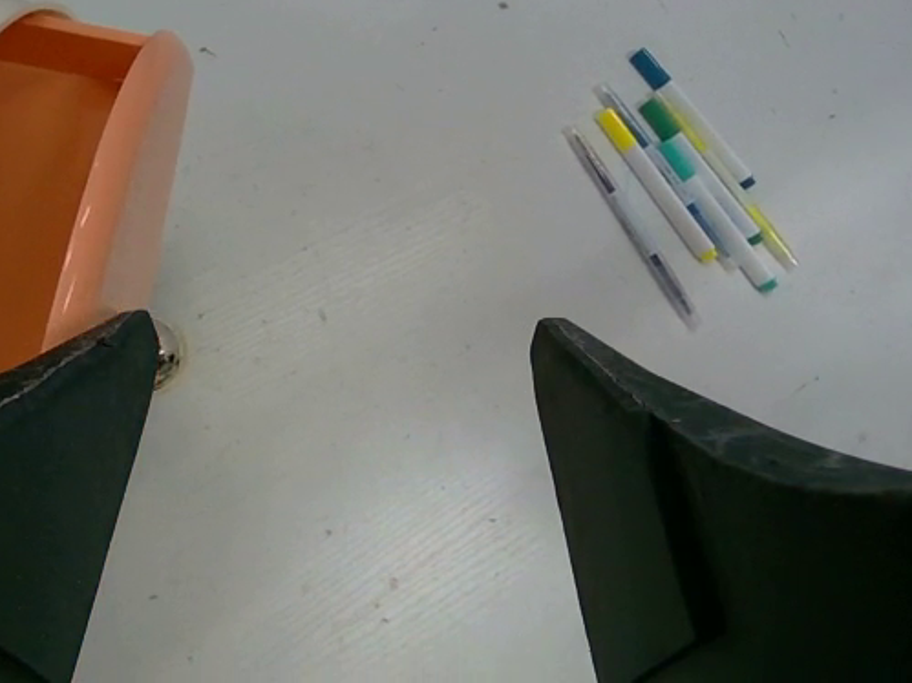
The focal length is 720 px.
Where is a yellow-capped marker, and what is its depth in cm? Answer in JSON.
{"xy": [609, 121], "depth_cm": 48.4}
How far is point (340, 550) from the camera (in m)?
0.387
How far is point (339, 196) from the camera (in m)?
0.436
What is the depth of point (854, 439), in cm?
46.9
